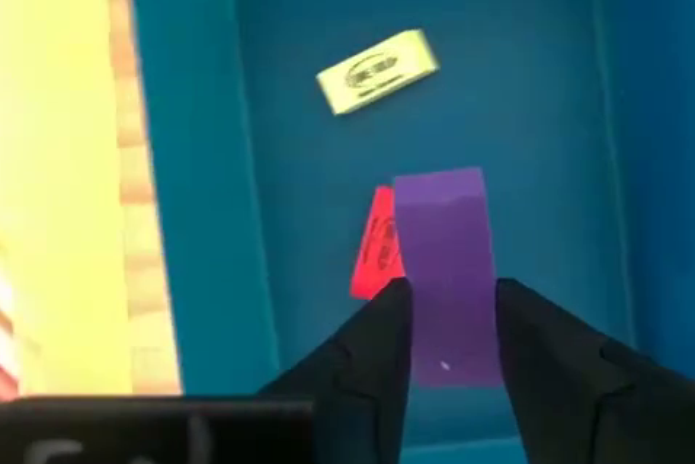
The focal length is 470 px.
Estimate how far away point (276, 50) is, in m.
0.220
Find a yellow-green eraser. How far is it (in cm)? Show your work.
Location: (397, 61)
Edges: (325, 96), (427, 47)
Apparent size = √((427 - 325)² + (96 - 47)²) = 113 px
Real size ≈ 5.1 cm
Distance from the camera = focal length · real size / apparent size = 470 · 5.1 / 113 = 21.2 cm
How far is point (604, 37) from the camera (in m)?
0.212
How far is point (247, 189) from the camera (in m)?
0.219
